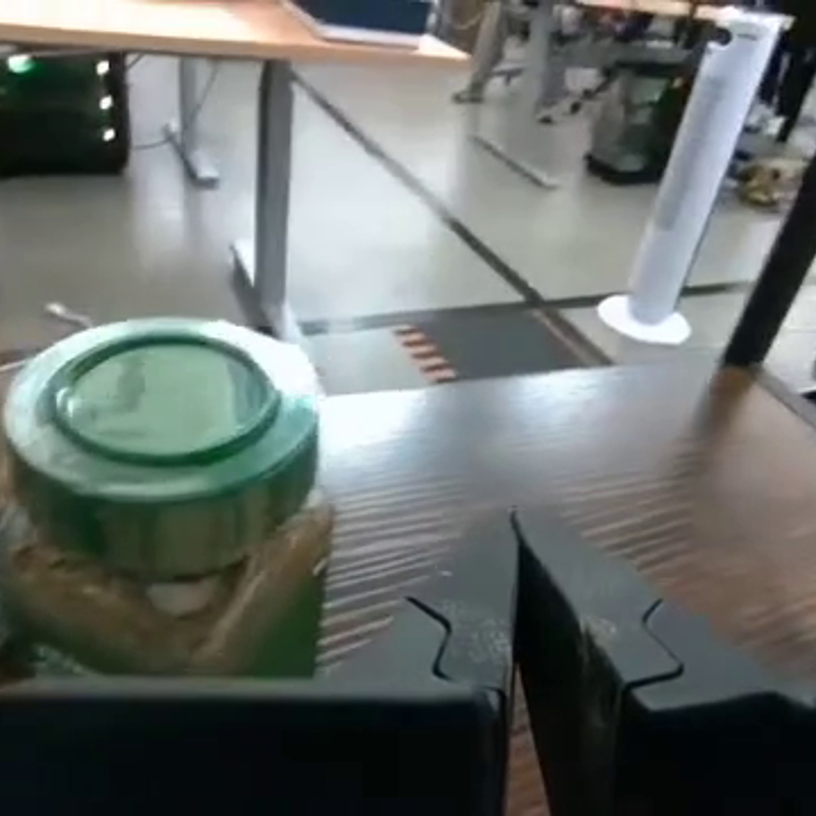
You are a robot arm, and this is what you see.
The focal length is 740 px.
In the real world, how wide is the green lid at pixel (159, 420)? The green lid at pixel (159, 420): about 3.9 cm.
How far away from the viewer does the green lid at pixel (159, 420) sit? Roughly 10.1 cm.
